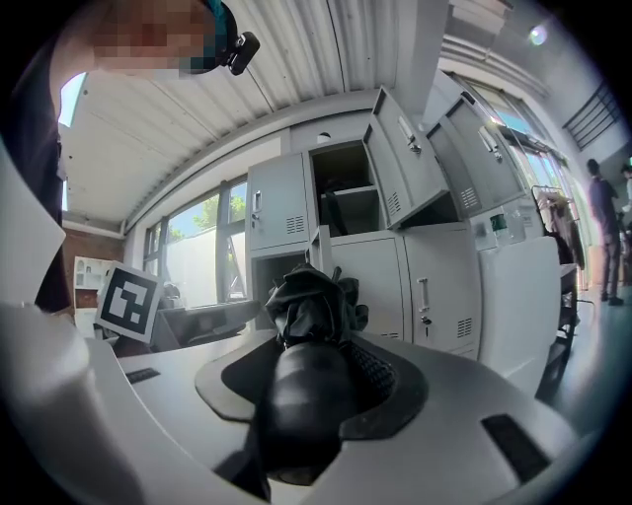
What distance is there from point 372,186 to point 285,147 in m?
1.017

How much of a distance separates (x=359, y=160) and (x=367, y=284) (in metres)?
0.590

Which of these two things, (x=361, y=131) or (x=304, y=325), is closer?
(x=304, y=325)

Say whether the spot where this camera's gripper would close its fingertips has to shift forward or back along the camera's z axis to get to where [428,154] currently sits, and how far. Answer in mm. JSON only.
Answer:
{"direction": "forward", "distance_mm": 145}

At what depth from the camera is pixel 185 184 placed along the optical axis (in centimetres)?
148.4

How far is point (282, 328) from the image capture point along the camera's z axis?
0.279 feet

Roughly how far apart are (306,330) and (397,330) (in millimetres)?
492

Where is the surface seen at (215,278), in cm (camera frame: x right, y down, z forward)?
(-108.0, 25.5, 146.9)

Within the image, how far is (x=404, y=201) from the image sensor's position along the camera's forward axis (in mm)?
378

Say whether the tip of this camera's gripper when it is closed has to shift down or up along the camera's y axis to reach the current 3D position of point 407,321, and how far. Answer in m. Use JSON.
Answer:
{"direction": "down", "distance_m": 0.162}

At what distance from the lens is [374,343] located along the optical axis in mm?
66

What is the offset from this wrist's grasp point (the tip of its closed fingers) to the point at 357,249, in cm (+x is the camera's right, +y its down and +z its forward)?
(15.8, -7.5, 39.0)

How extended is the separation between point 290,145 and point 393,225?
1.203m

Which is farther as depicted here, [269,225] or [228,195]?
[228,195]

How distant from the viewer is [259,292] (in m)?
0.587

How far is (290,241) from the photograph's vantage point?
1.847 feet

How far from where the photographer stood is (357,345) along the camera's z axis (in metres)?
0.070

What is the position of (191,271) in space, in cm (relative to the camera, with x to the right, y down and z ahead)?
(-165.4, 21.8, 168.0)

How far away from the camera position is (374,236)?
1.597ft

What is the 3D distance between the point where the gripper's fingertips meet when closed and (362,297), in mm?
413

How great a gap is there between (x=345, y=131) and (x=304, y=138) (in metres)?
0.358

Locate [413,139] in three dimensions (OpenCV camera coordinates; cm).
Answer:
(25.5, -29.7, 28.1)

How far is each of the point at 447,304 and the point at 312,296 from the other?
551 mm

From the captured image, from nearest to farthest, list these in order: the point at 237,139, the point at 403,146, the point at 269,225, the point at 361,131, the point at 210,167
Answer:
the point at 403,146 < the point at 269,225 < the point at 361,131 < the point at 237,139 < the point at 210,167

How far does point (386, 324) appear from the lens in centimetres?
44.0

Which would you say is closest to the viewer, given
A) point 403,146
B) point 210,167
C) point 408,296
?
point 403,146

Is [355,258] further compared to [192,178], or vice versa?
[192,178]
